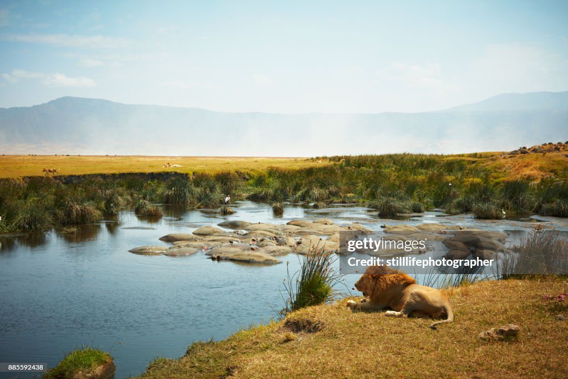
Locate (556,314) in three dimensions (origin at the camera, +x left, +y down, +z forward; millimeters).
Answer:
(-3463, 1585, 6211)

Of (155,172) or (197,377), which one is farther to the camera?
(155,172)

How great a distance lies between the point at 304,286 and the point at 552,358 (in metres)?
3.91

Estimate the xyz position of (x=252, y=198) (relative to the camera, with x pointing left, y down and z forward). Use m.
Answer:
(2.08, 0.61, 31.86)

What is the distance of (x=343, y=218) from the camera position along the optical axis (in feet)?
69.2

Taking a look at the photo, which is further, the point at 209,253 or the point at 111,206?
the point at 111,206

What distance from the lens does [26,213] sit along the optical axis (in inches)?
716

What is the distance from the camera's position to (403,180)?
3150 cm

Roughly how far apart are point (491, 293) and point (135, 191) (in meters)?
24.9

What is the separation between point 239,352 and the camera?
6246 mm

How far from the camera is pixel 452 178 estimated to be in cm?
3195

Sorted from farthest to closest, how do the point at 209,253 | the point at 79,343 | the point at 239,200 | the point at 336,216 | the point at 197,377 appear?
the point at 239,200 → the point at 336,216 → the point at 209,253 → the point at 79,343 → the point at 197,377

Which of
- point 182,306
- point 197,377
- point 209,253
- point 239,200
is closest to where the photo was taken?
point 197,377

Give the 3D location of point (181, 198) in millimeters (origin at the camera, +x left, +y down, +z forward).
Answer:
(5984, 551, 28594)

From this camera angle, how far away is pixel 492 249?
1309 cm

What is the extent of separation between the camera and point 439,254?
506 inches

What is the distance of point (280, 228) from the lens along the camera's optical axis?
58.6ft

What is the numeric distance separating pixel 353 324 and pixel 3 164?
4618 centimetres

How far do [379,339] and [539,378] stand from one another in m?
1.71

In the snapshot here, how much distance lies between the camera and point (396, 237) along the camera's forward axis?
14.9 m

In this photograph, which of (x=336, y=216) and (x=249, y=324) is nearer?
(x=249, y=324)

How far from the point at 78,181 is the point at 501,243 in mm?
25184

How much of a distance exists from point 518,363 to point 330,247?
895 centimetres
